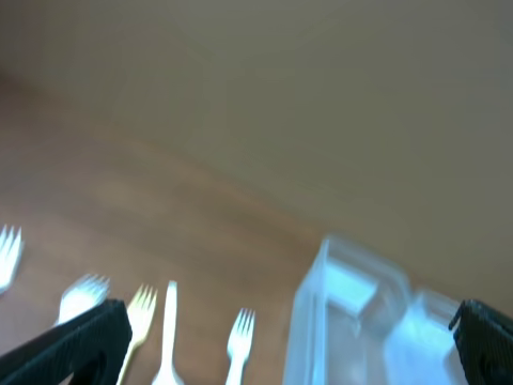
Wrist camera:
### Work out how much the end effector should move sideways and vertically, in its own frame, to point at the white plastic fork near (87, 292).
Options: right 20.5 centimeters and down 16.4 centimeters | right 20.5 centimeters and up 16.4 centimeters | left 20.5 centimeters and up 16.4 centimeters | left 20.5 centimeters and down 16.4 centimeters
left 20.5 centimeters and down 16.4 centimeters

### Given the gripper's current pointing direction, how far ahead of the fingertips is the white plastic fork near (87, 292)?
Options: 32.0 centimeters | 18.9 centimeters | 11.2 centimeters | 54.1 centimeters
18.9 centimeters

